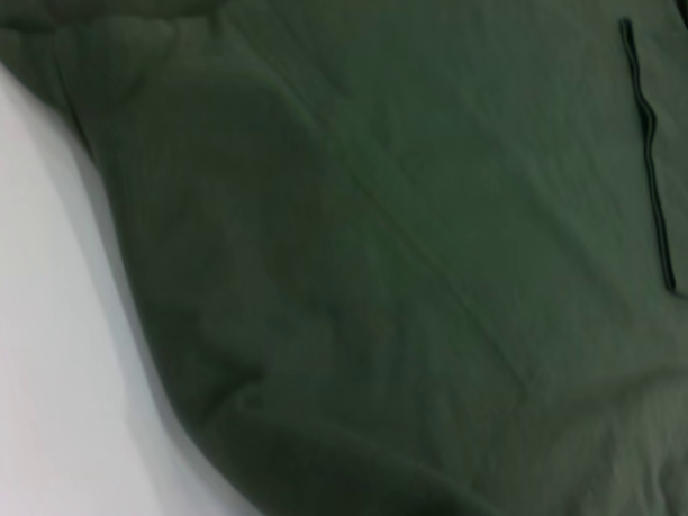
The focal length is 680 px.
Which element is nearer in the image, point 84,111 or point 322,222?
point 84,111

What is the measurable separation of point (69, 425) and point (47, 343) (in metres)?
0.022

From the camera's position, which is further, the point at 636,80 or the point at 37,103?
the point at 636,80

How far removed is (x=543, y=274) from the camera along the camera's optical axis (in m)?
0.310

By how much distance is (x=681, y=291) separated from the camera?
14.69 inches

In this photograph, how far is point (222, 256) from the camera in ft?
0.706

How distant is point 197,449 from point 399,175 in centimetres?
13.4

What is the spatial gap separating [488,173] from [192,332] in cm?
16.5

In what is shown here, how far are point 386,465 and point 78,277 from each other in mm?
114

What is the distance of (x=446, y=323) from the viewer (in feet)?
0.871

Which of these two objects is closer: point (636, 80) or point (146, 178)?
point (146, 178)

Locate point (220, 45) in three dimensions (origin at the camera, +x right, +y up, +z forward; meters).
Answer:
(-0.043, 0.074, 0.240)

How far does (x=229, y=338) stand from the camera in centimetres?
20.8

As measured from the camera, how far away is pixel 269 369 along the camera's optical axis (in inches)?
8.38

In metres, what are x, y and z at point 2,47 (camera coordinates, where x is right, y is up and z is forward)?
(-0.099, 0.061, 0.199)

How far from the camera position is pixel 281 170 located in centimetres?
24.0

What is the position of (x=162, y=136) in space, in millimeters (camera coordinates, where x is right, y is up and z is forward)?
(-57, 38, 215)

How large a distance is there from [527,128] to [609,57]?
11.2 cm

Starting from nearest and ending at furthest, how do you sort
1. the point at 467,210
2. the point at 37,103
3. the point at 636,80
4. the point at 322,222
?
the point at 37,103
the point at 322,222
the point at 467,210
the point at 636,80

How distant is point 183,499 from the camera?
190 millimetres

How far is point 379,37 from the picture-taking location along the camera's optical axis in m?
0.294

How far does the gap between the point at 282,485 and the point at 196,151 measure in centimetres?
10.8

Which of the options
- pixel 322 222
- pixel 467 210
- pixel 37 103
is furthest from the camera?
pixel 467 210
